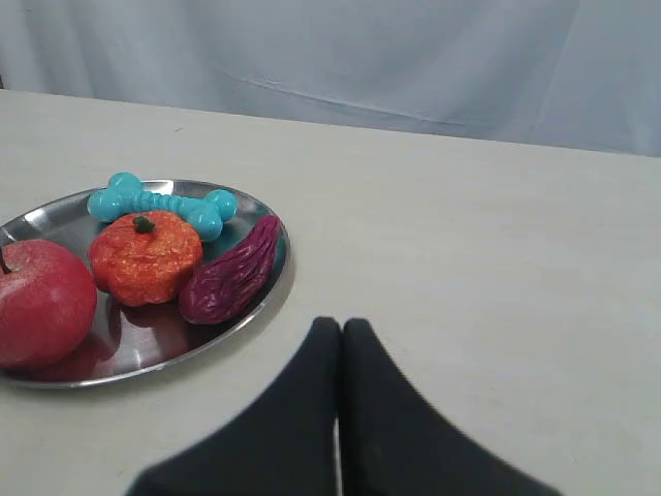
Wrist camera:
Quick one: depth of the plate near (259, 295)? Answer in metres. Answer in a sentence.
The plate near (259, 295) sits 0.395 metres from the camera.
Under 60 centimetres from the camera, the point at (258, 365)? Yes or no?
yes
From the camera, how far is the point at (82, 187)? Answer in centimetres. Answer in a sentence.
Relative to the camera, the point at (82, 187) sits at a depth of 55.5 centimetres.
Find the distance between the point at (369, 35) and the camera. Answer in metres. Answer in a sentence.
Along the camera's viewing axis, the point at (369, 35) is 1.019 metres out.
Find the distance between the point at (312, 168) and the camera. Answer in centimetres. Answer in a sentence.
The point at (312, 168) has a depth from the camera of 59.5 centimetres.
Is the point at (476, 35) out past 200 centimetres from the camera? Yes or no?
no
